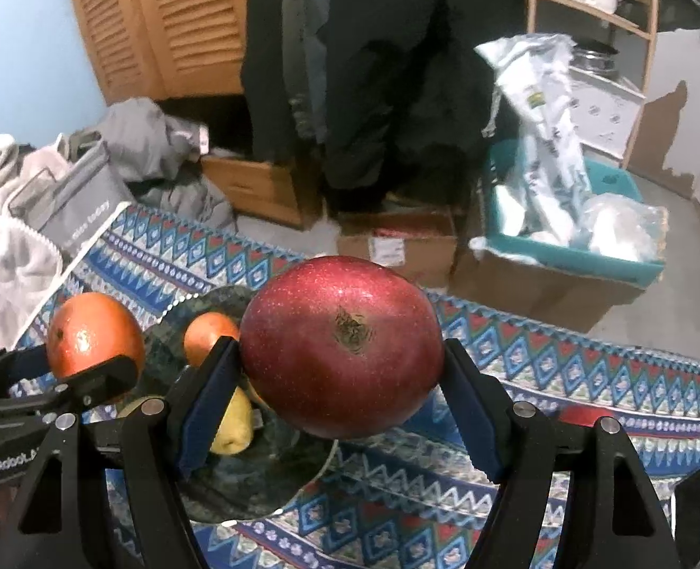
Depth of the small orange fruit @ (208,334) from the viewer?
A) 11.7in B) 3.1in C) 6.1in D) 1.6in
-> A)
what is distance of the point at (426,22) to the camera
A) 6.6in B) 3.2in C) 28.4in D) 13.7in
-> D)
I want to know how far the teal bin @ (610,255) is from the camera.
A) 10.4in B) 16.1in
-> B)
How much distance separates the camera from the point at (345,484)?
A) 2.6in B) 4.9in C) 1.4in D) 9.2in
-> D)
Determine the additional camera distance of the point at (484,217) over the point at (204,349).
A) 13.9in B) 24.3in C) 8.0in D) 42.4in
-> C)
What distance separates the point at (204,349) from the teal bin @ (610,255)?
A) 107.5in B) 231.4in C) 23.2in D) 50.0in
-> C)
